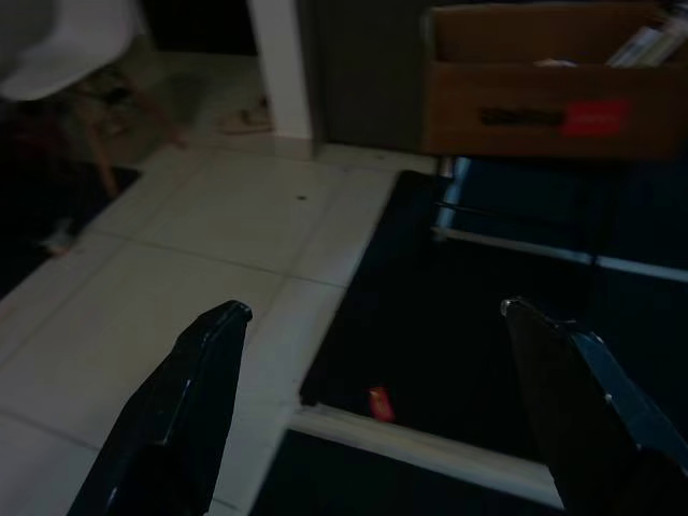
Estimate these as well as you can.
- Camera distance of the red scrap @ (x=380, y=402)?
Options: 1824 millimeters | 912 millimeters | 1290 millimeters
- 912 millimeters
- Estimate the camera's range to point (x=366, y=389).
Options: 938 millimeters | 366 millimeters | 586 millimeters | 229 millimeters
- 938 millimeters
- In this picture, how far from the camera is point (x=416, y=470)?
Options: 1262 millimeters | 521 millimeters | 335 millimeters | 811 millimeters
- 811 millimeters
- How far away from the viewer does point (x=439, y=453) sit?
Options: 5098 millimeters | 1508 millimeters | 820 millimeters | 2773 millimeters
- 820 millimeters
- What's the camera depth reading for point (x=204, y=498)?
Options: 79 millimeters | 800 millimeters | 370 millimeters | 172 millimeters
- 79 millimeters
